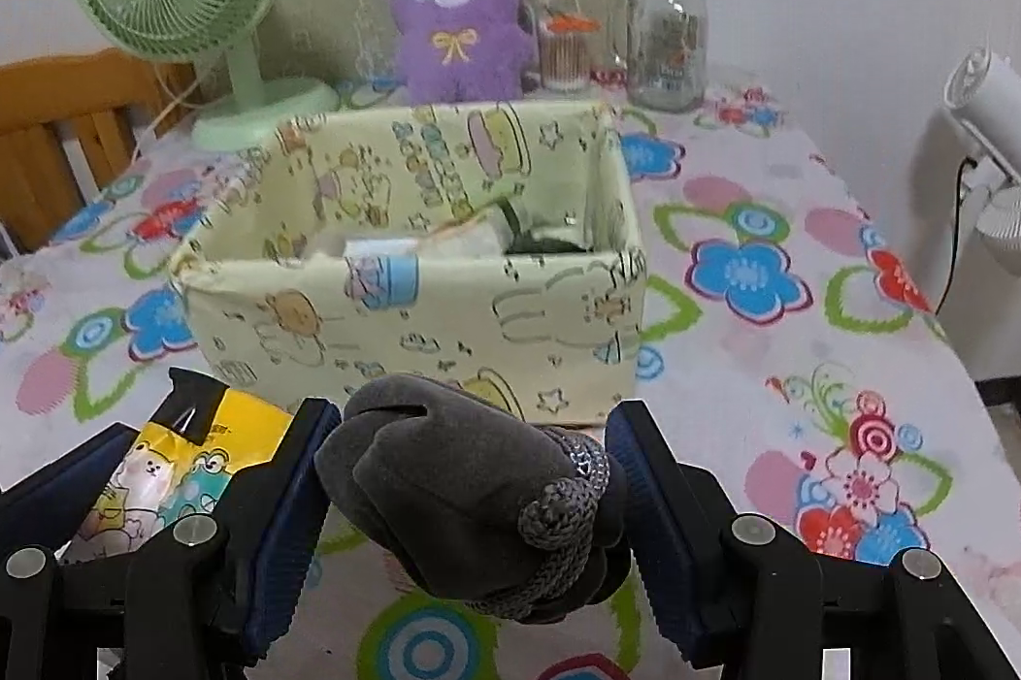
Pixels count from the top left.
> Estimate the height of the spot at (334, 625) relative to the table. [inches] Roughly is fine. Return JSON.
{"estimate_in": 0}
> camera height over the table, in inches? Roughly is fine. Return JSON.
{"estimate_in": 9}
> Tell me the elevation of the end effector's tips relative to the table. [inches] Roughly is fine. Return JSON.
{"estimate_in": 5}
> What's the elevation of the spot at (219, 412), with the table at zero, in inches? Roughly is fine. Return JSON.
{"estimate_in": 5}
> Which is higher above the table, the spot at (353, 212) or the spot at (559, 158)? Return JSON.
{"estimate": "spot at (559, 158)"}
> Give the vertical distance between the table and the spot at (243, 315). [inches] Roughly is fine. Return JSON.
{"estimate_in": 3}
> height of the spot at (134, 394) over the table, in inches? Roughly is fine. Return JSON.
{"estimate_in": 0}
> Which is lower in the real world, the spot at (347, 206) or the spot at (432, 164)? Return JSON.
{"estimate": "spot at (347, 206)"}
